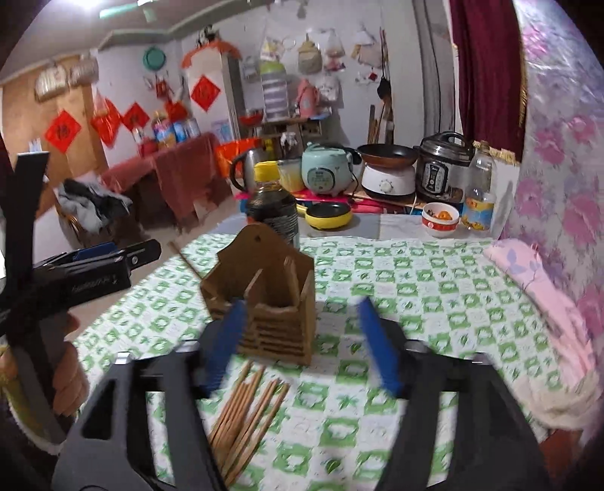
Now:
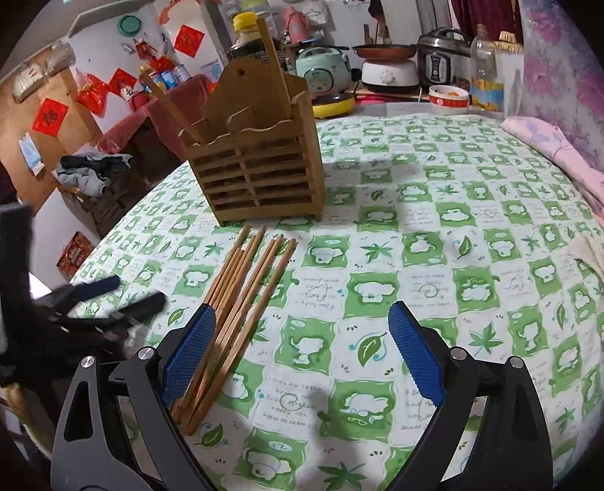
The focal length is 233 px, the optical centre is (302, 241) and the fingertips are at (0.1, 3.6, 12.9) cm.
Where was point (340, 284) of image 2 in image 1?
[318, 423]
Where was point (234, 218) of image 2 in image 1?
[239, 351]
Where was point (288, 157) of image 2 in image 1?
[290, 330]
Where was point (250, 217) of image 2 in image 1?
[253, 353]
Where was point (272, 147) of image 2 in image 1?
[278, 321]
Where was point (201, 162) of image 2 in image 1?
[216, 311]
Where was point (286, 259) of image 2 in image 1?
[281, 399]
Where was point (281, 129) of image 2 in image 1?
[288, 316]
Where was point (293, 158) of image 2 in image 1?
[294, 331]
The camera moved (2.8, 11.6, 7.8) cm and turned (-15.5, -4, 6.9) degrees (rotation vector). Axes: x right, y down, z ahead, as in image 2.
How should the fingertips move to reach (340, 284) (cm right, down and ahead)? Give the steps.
Same point in image 1: (318, 423)
Lens distortion: too large to triangulate
Depth by eye ~ 19.3 cm
Right of the camera = (x - centre x) * depth / focal length = (340 - 302) * 19.3 / 233 = 3.1 cm
Down from the camera = (y - centre y) * depth / focal length = (284 - 241) * 19.3 / 233 = 3.6 cm
Offset = (right, down, depth) - fingertips = (3.1, 3.6, 19.3) - (0.1, 3.6, 12.9) = (3.0, 0.0, 6.4) cm
If I closed now, would that point be between the fingertips? no
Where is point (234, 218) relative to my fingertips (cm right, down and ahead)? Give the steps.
Same point in image 1: (239, 351)
Lens distortion: too large to triangulate
Depth by eye ~ 28.6 cm
Right of the camera ~ -8.7 cm
Down from the camera ~ -3.0 cm
Offset = (right, down, depth) - fingertips = (-8.7, -3.0, 28.6) - (0.1, 3.6, 12.9) = (-8.8, -6.6, 15.7) cm
If I closed now, would that point be between the fingertips? no
